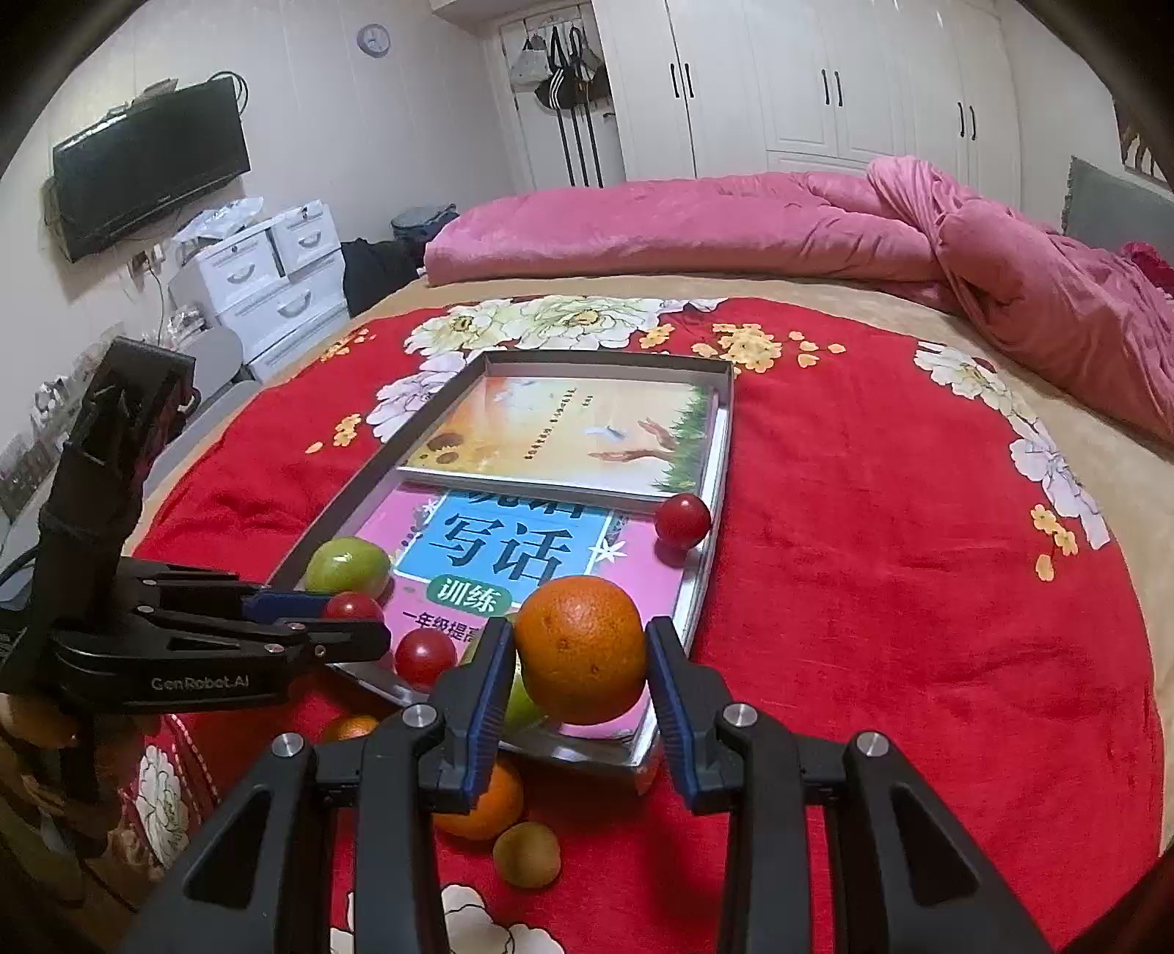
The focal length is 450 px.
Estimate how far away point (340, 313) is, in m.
1.351
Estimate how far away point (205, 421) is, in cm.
91.9
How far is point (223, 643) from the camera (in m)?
0.102
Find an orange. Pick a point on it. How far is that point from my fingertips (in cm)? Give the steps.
Where the fingertips would meet: pixel (586, 637), depth ≈ 12.9 cm
Orange: pixel (580, 648), depth ≈ 10.5 cm
Ahead = object depth − fingertip depth = 10.5 − 12.9 = -2.4 cm
Right of the fingertips ≈ -0.2 cm
Down from the fingertips ≈ -0.4 cm
Straight-line distance = √(ahead² + right² + down²) = √((-2.4)² + (-0.2)² + (-0.4)²) = 2.4 cm
